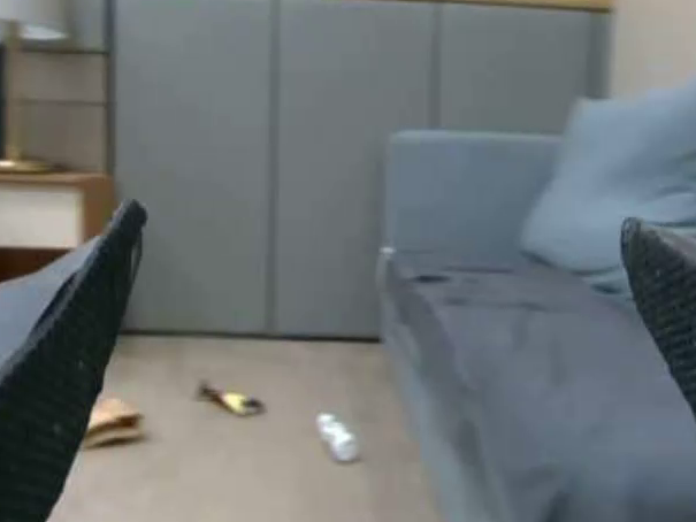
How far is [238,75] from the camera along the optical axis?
1.886 metres

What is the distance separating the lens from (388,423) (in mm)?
1400

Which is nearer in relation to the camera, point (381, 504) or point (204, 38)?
point (381, 504)

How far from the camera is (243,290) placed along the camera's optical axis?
6.437ft

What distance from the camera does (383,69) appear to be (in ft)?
6.280

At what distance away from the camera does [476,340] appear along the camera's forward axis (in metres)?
0.806

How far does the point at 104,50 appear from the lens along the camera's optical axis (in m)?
1.852

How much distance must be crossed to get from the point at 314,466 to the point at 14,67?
1.343 m

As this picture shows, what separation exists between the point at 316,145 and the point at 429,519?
44.66 inches

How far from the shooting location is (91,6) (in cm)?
183.6

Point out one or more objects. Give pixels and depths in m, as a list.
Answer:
- sofa [527, 336]: 0.831 m

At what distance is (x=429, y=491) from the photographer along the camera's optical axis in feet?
3.657

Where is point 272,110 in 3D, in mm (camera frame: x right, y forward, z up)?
(-259, 1905, 384)

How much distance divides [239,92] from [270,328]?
61.9 centimetres

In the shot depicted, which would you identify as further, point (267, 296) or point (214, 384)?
point (267, 296)

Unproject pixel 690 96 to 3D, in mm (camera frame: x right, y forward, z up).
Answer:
(677, 1103, 245)

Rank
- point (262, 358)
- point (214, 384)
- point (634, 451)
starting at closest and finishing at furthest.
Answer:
1. point (634, 451)
2. point (214, 384)
3. point (262, 358)

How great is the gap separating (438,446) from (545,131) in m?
1.272
